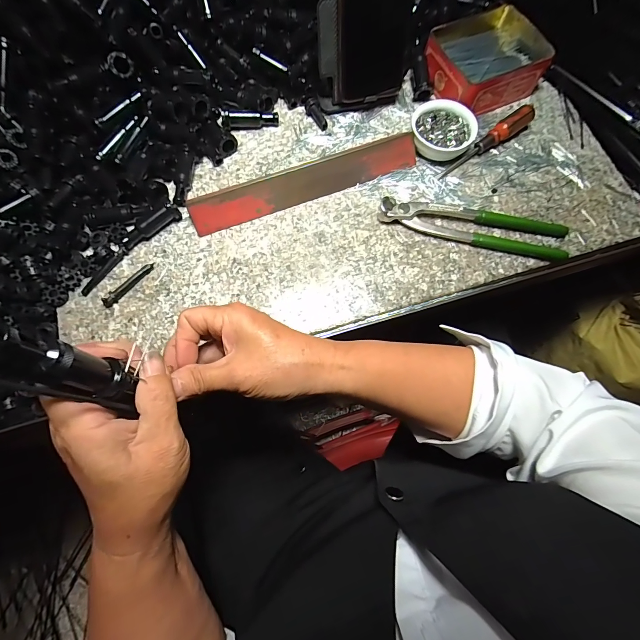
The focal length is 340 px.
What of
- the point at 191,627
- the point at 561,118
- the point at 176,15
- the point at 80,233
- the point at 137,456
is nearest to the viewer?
the point at 137,456

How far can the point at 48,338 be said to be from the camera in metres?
0.329

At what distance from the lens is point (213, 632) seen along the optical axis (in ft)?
0.840

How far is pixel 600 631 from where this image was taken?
0.143 meters

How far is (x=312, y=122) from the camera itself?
0.422 meters

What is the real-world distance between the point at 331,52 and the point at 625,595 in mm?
486

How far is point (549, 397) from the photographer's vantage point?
0.248m

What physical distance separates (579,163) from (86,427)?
1.797ft

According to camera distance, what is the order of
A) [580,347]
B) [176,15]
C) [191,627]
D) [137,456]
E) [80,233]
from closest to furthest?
[137,456], [191,627], [80,233], [176,15], [580,347]

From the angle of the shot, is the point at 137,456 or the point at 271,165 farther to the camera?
the point at 271,165

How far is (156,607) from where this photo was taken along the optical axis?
0.214 m

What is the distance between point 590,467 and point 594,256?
27.9cm

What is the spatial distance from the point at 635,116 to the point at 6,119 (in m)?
0.705

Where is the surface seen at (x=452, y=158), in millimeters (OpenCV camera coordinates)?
(153, -186, 394)

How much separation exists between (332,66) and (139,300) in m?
0.333

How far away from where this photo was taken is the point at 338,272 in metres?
0.358

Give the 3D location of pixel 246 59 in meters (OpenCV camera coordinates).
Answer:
(-0.087, -0.310, 0.407)

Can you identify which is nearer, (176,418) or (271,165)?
(176,418)

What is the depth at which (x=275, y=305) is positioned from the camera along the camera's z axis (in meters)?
0.345

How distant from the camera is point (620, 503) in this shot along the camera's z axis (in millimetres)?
192

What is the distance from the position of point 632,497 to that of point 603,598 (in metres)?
0.067

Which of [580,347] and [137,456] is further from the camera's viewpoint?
[580,347]

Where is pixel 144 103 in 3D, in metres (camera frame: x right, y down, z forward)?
(-0.197, -0.243, 0.383)
